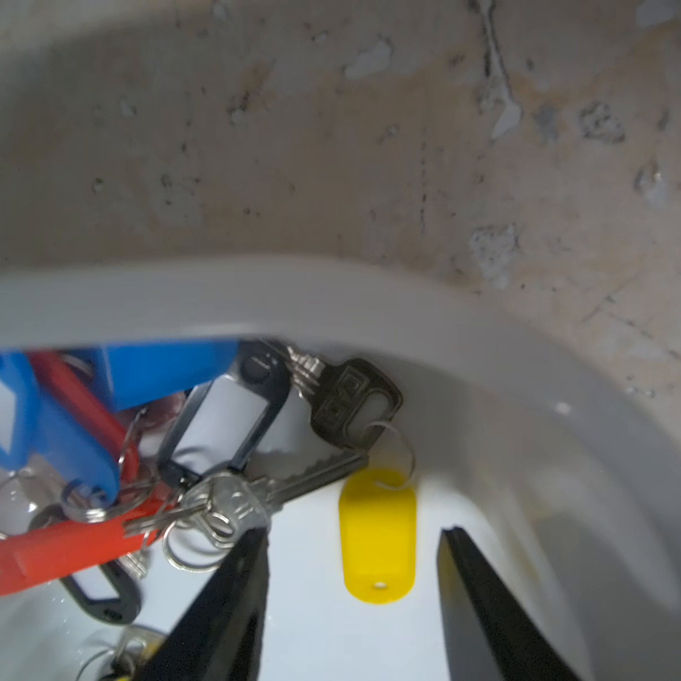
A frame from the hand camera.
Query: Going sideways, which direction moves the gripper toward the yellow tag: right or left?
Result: right
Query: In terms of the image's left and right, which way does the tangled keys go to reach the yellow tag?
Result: right
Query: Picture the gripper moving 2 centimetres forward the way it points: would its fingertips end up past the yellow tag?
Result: yes
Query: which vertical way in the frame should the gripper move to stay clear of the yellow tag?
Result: up
